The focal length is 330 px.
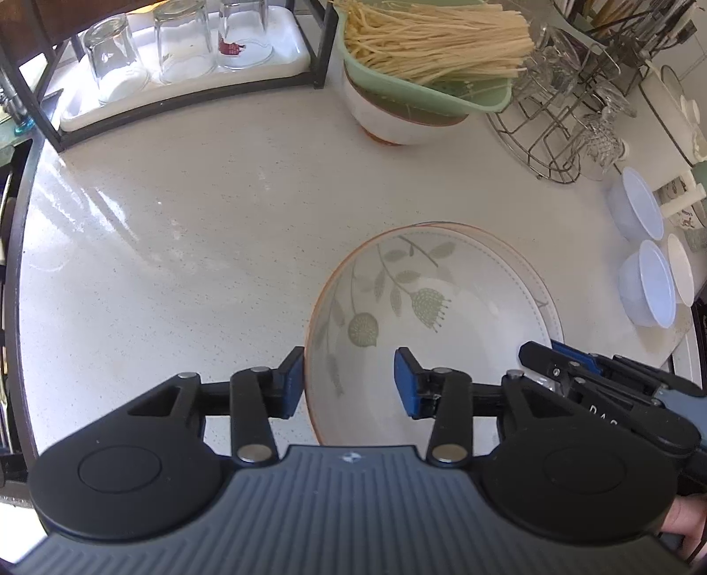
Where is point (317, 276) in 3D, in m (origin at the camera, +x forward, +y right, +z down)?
(0.237, -0.026, -0.001)

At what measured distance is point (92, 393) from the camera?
0.563 feet

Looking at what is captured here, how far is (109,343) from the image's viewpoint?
0.19 m

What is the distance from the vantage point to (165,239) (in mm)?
218

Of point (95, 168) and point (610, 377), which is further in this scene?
point (95, 168)

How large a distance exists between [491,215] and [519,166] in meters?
0.09

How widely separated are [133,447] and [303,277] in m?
0.19

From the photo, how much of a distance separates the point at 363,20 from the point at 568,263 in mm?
304

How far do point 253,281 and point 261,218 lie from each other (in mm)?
49

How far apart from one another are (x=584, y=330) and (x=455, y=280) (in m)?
0.20

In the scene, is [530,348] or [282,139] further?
[282,139]

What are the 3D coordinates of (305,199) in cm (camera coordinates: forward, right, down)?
(25.3, -3.7, -6.1)

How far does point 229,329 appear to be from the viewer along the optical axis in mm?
211

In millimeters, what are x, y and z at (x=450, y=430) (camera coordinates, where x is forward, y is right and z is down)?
(68, 22, 35)

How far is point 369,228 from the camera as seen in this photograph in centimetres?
25.8

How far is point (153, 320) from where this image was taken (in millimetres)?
200

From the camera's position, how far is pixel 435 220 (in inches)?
10.80

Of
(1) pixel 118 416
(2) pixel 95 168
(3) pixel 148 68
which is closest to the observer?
(1) pixel 118 416

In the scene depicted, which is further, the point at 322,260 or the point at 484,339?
the point at 322,260

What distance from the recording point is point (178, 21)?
0.681ft

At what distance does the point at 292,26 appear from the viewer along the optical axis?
0.960ft

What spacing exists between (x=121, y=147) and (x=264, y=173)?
0.14 meters

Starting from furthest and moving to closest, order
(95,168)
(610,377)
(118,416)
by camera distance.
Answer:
(95,168)
(610,377)
(118,416)
